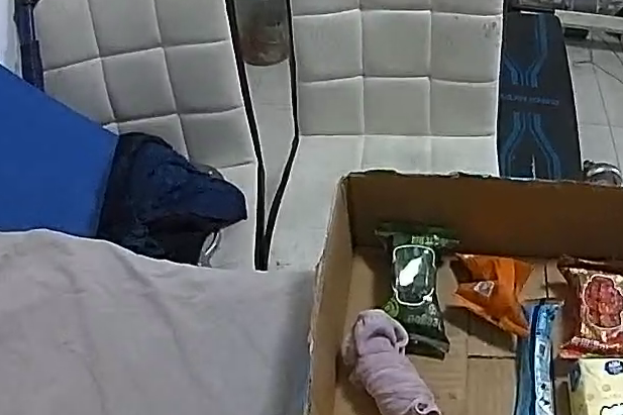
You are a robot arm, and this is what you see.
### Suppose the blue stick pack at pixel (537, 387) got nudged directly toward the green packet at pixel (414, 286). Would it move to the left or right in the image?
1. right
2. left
2

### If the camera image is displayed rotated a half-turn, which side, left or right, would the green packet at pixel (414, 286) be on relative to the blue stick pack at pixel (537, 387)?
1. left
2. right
2

